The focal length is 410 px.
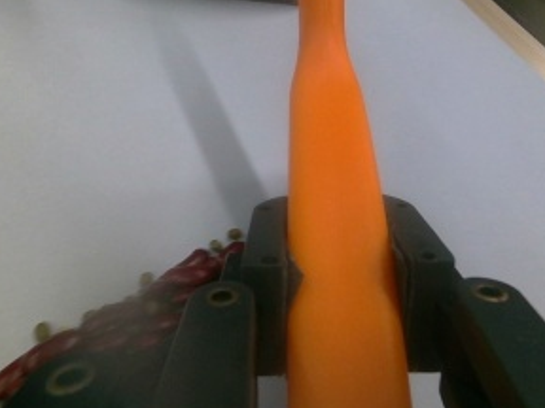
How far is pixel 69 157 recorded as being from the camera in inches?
6.55

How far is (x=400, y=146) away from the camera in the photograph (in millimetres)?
216

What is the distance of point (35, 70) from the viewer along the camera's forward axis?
0.192 metres

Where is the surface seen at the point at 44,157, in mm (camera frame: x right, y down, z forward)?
(-88, -18, 164)

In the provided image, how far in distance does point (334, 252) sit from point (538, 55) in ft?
1.320

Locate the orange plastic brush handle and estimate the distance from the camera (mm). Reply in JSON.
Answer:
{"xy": [337, 237], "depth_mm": 82}

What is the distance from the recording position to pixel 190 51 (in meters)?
0.227

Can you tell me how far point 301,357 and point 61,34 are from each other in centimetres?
21.1

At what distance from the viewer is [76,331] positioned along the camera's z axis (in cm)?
12.6

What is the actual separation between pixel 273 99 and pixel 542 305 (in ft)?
0.521

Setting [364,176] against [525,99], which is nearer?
[364,176]

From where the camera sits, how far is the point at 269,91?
220mm

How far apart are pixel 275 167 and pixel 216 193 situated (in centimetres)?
3.2

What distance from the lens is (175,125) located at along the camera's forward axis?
0.189 metres

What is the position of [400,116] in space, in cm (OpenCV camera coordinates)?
(7.3, -5.0, 23.3)

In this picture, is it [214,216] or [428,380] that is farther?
[214,216]

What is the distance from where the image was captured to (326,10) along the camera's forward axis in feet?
0.342

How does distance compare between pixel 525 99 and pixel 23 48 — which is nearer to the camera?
pixel 23 48
